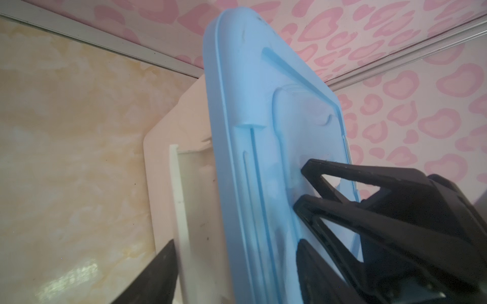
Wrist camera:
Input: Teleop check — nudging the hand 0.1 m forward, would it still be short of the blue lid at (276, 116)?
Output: nope
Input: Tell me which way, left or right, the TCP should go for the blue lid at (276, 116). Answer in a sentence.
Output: To bring the tool in line with the blue lid at (276, 116), nudge it right.
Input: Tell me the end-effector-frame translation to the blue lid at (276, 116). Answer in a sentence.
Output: The hand-frame displacement from the fingertips to the blue lid at (276, 116) is 0.028 m right, 0.056 m up and 0.052 m forward.
